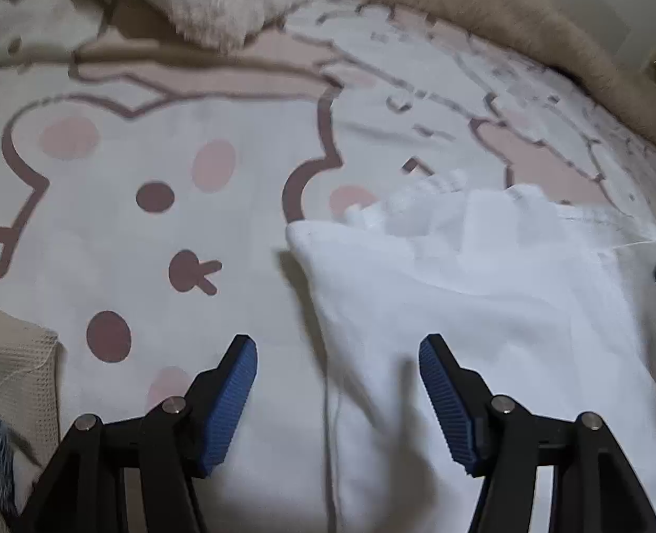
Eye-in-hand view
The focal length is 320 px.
How far away does point x=574, y=95 sit from the point where this was shot? [centimetres] Just the number.
Answer: 58.2
Depth-wise, point x=273, y=200 or point x=408, y=153: which comes first?
Answer: point x=273, y=200
depth from camera for point x=277, y=427
[centimetres] Just the number.
Answer: 12.4
depth of point x=569, y=414
[centimetres] Just the number.
Answer: 14.4
